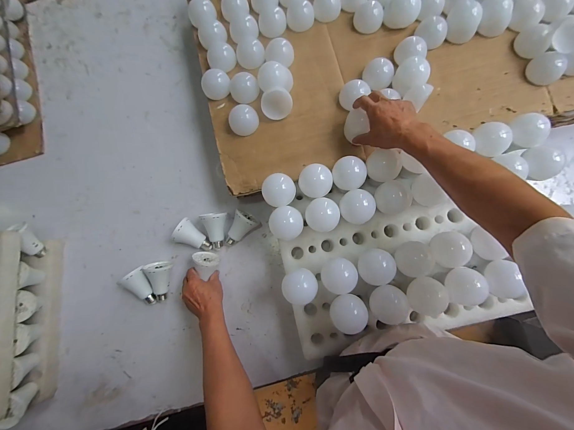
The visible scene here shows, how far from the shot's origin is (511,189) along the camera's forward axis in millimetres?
322

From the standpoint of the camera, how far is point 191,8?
0.60m

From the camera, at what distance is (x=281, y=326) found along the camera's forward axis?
588 mm

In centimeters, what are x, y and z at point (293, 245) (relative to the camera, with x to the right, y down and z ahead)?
(1.4, 6.5, 53.7)

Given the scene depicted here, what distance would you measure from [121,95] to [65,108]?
0.543ft

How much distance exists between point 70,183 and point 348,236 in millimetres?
717

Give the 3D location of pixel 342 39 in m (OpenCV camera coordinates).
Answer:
(0.130, -0.412, 0.584)

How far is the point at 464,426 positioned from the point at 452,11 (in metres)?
0.74

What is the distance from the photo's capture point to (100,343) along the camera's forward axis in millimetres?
598

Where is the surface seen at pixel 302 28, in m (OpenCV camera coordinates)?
(0.037, -0.443, 0.592)

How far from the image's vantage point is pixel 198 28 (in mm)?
591

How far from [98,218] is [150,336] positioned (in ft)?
1.06

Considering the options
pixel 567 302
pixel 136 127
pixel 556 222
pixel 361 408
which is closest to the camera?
pixel 567 302

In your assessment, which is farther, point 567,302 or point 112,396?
point 112,396

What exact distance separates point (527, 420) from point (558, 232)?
0.649 feet

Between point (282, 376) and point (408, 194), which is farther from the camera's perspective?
point (282, 376)

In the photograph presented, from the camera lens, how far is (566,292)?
0.764 ft

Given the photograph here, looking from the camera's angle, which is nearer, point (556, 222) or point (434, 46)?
point (556, 222)

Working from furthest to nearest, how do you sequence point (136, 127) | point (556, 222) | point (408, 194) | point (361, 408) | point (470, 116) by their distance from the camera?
point (136, 127)
point (470, 116)
point (408, 194)
point (361, 408)
point (556, 222)

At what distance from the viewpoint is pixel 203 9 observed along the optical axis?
58.9cm

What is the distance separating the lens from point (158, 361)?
58.1cm

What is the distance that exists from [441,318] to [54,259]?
89.0 cm

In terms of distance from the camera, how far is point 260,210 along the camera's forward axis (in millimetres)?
638
